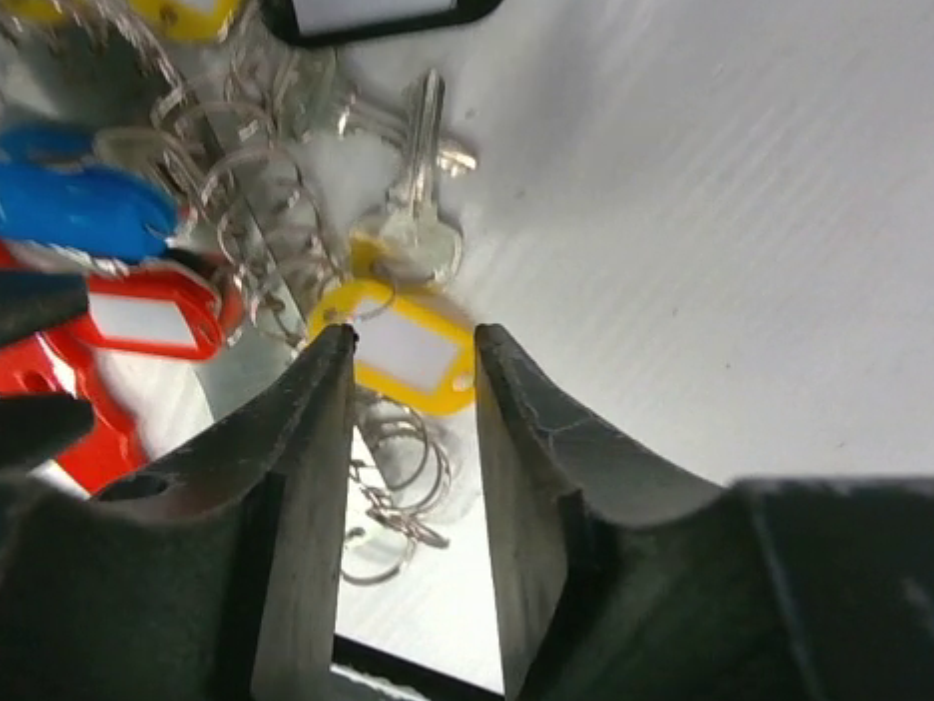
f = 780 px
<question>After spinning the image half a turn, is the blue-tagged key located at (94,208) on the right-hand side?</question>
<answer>yes</answer>
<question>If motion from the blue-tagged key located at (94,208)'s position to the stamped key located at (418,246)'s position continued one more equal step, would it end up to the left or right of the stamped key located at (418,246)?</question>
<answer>right</answer>
